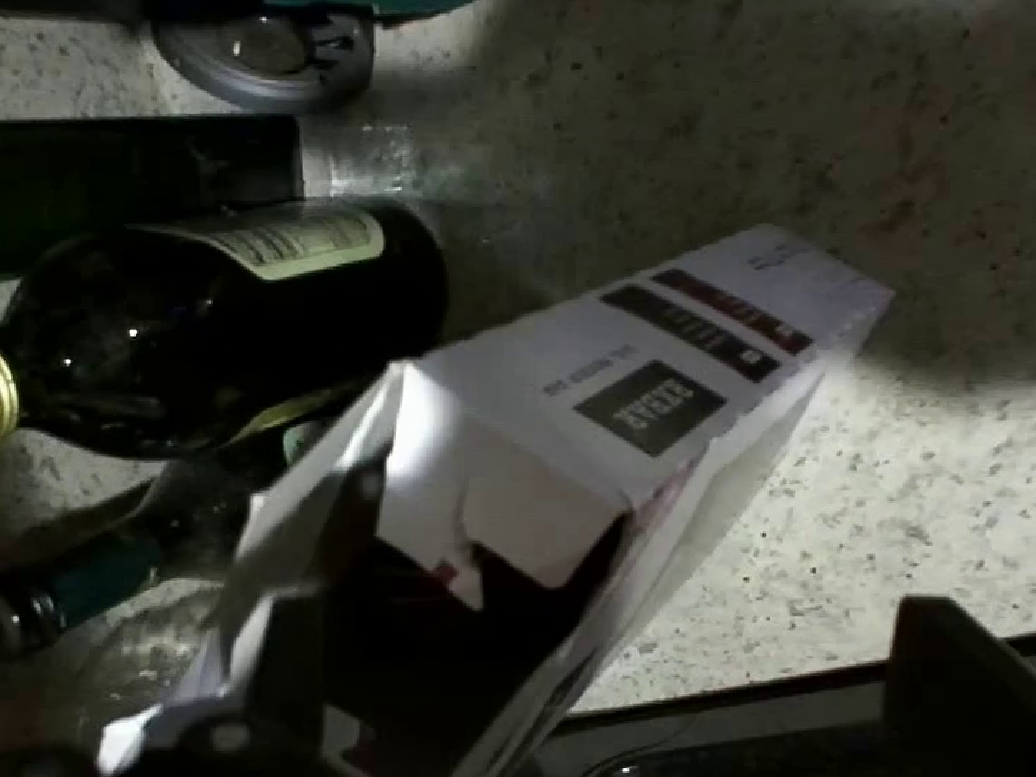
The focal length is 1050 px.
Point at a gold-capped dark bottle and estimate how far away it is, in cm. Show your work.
Position in the image: (189, 334)
Opposite edges: (153, 225), (186, 454)
Apparent size = √((186 - 153)² + (454 - 225)²) = 231 px
True size ≈ 8.3 cm
Distance from the camera = focal length · true size / apparent size = 1050 · 8.3 / 231 = 37.7 cm
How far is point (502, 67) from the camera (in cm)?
45.0
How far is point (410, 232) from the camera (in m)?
0.48
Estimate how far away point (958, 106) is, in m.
0.36
